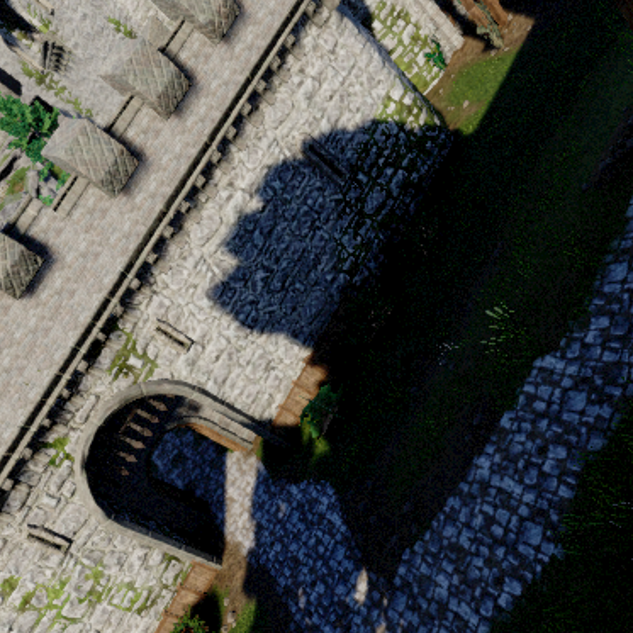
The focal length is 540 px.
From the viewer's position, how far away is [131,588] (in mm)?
17612

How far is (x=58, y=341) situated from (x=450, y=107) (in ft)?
64.8

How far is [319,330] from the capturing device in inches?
821

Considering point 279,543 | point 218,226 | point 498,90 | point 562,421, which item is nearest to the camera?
point 562,421

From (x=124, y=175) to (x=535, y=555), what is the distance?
1457 centimetres

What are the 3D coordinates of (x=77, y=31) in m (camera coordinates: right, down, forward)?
(-12.14, -14.36, 28.19)

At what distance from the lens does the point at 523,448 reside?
38.2ft

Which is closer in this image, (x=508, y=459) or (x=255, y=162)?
(x=508, y=459)

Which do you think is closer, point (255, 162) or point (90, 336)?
point (90, 336)

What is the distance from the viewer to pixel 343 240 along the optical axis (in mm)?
21195

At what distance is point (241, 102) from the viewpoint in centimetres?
1846

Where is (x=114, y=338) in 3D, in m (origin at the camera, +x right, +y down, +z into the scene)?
(-6.42, 0.73, 17.07)

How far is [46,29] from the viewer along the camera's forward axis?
2958 centimetres

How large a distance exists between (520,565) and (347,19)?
1929 centimetres

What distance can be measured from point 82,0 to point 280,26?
12346 millimetres

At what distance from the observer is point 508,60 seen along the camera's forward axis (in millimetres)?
24009

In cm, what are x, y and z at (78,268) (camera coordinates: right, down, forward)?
(-705, -138, 1604)

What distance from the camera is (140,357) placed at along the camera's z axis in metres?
17.5

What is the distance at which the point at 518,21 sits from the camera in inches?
991

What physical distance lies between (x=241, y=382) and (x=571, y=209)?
459 inches

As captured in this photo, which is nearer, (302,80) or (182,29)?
(182,29)

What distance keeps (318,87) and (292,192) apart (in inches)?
156

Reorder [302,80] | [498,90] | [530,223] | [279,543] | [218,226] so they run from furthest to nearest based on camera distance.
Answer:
[498,90] > [302,80] > [218,226] > [279,543] > [530,223]
